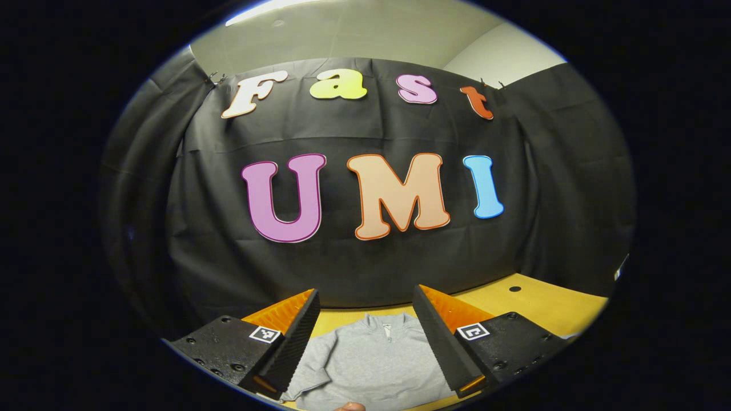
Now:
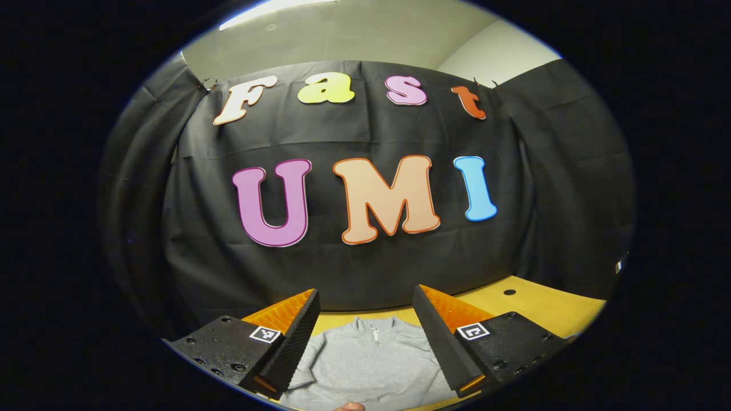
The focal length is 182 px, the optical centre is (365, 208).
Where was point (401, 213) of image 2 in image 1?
[413, 210]
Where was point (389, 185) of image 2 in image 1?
[402, 181]
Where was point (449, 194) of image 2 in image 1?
[458, 191]
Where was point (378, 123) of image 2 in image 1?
[390, 120]
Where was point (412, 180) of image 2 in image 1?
[423, 177]
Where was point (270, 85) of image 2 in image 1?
[280, 80]
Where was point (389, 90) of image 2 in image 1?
[401, 88]
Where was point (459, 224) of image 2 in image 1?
[468, 221]
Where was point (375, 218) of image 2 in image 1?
[388, 214]
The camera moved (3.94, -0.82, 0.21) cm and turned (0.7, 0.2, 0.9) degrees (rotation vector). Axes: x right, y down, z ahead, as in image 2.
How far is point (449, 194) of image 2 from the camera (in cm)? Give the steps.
Same point in image 1: (458, 191)
Lens distortion: too large to triangulate
Depth by eye ≈ 62.3 cm
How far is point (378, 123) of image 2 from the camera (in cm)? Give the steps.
Same point in image 1: (390, 120)
Lens distortion: too large to triangulate
Depth by eye ≈ 62.7 cm
